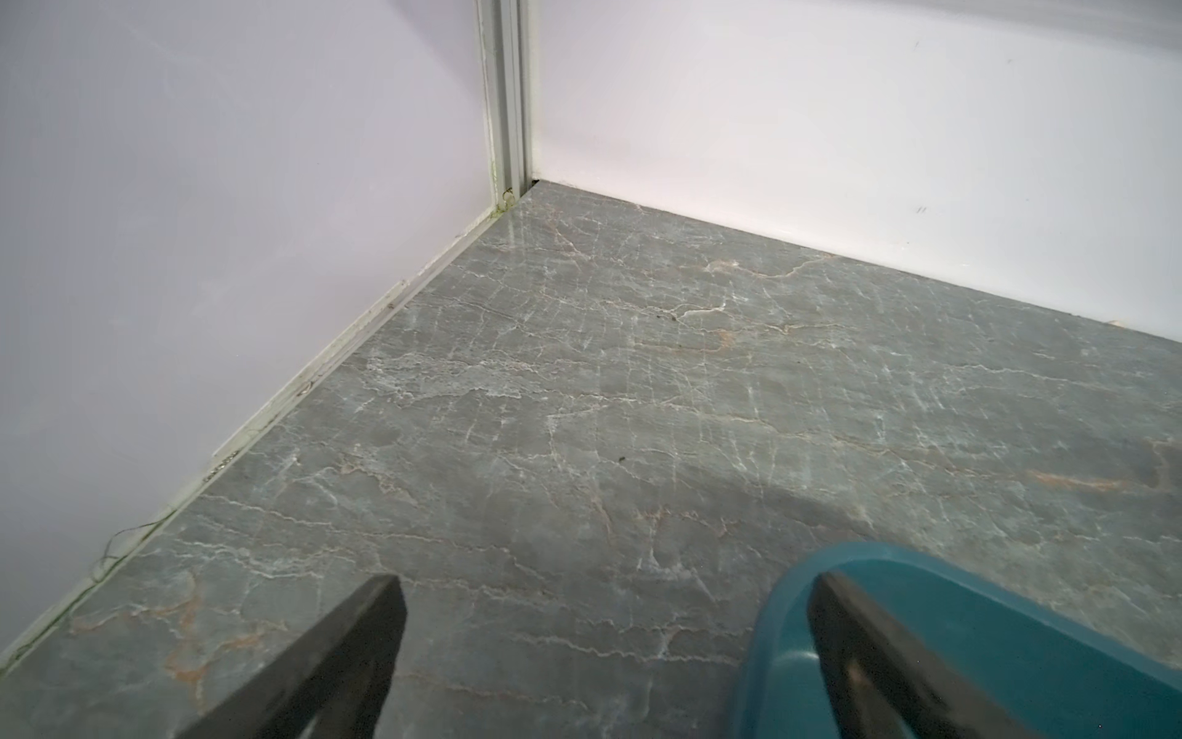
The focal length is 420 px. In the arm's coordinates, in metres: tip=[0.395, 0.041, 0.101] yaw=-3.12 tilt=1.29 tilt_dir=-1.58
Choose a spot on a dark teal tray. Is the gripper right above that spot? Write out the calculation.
Dark teal tray: pixel (1073, 683)
Where the gripper would land: (574, 696)
Error right in the picture: about 0.150 m
Error up in the picture: about -0.006 m (measured parallel to the ground, though from here the point appears above the landing spot)
Picture right, in the arm's axes = (cos(yaw), sin(yaw)) = (cos(-3.12), sin(-3.12)) = (-1.000, -0.022)
Picture up, in the arm's axes = (-sin(yaw), cos(yaw)) = (0.022, -1.000)
Move = error right * picture right + error up * picture up = 0.150 * (-1.000, -0.022) + (-0.006) * (0.022, -1.000) = (-0.150, 0.003) m
Goal = tip + move = (0.395, 0.041) + (-0.150, 0.003) = (0.245, 0.044) m
Length of the move = sqrt((-0.150)^2 + 0.003^2) = 0.150 m
Lined up (within 0.02 m)? 0.150 >= 0.02, so no
